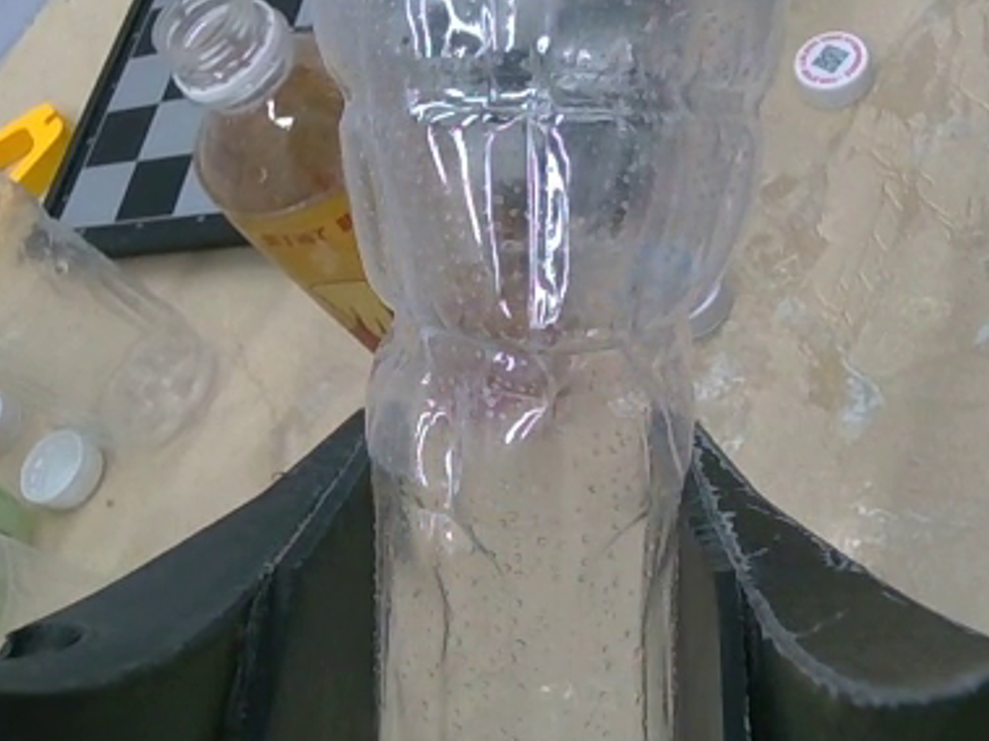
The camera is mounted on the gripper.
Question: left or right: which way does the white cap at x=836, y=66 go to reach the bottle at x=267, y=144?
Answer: left

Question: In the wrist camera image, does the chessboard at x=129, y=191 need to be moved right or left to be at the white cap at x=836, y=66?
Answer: right

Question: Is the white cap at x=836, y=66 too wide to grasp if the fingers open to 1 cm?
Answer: yes

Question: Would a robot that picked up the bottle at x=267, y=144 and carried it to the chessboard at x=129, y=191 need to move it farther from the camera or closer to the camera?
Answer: farther

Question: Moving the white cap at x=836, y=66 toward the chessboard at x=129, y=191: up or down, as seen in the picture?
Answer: down

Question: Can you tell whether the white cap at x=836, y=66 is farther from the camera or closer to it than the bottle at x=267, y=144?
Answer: farther

